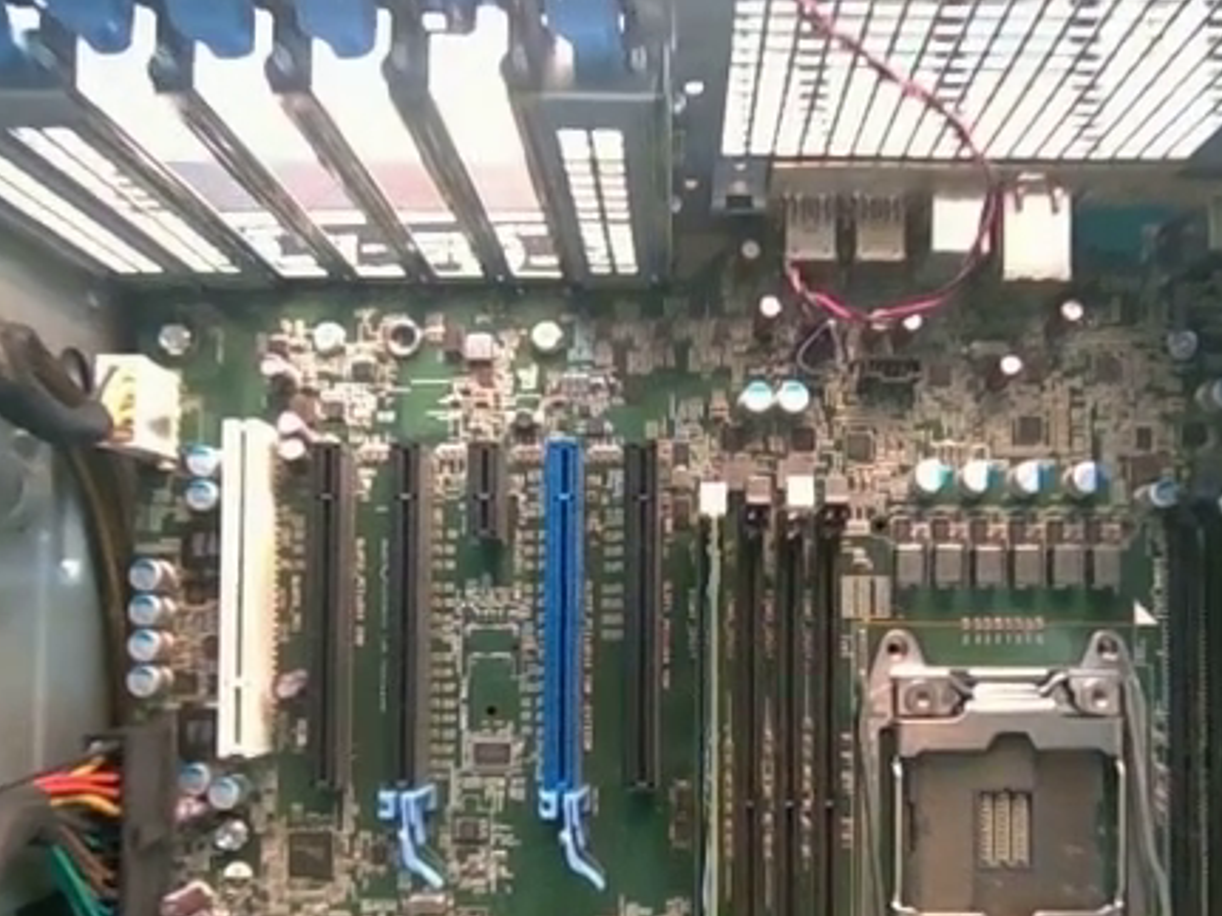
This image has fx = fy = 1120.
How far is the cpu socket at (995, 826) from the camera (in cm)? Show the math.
Physical size ~ 7.1 cm
Edges: (882, 825), (1148, 828)
Size in pixels = sqrt((1148 - 882)**2 + (828 - 825)**2) = 266 px
Distance = focal length * physical size / size in pixels = 1120 * 7.1 / 266 = 29.9 cm
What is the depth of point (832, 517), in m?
0.290
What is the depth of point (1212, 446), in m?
0.300
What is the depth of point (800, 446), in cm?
30.0
